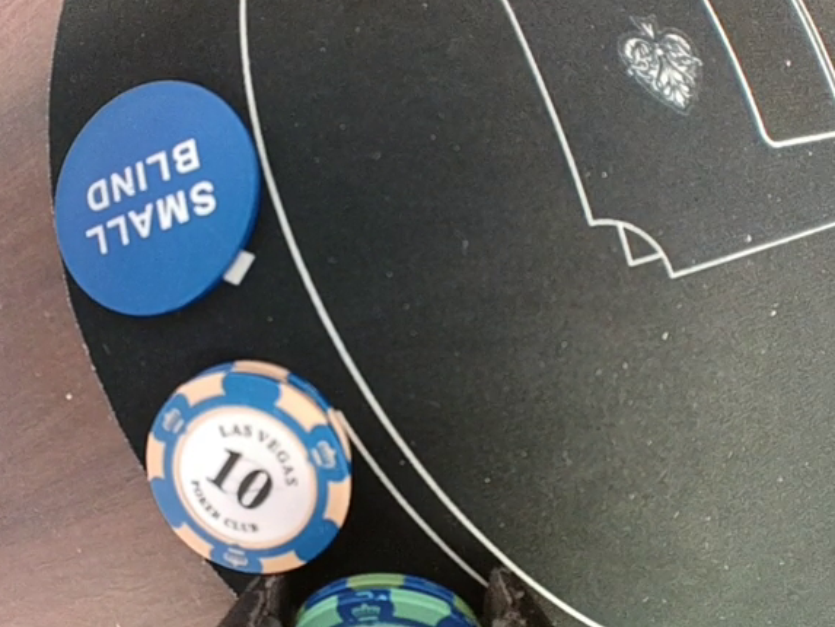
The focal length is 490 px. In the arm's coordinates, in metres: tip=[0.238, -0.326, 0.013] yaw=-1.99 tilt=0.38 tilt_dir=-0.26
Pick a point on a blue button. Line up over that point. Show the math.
Blue button: at (159, 181)
Where the gripper would land: (386, 595)
Offset right in the image ≈ -0.045 m
Offset up in the image ≈ 0.085 m
Image right, in the arm's axes = (cos(yaw), sin(yaw)) = (cos(-1.99), sin(-1.99)) = (-0.407, -0.913)
Image up, in the arm's axes = (-sin(yaw), cos(yaw)) = (0.913, -0.407)
Move = offset right × image right + offset up × image up = -0.045 × (-0.407, -0.913) + 0.085 × (0.913, -0.407) = (0.096, 0.006) m
New position = tip + move = (0.238, -0.326) + (0.096, 0.006) = (0.334, -0.320) m
Length of the move = √(0.096² + 0.006²) = 0.096 m
Lined up to begin with (within 0.02 m)? 0.096 ≥ 0.02, so no
